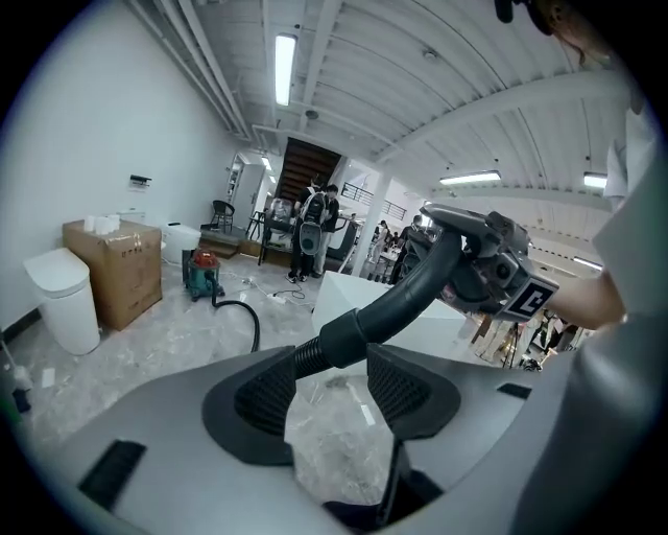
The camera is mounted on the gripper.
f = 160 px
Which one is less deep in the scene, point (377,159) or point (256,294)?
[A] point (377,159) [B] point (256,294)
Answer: B
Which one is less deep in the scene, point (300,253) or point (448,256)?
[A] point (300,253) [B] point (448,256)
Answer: B
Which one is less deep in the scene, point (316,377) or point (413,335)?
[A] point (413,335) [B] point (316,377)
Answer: B
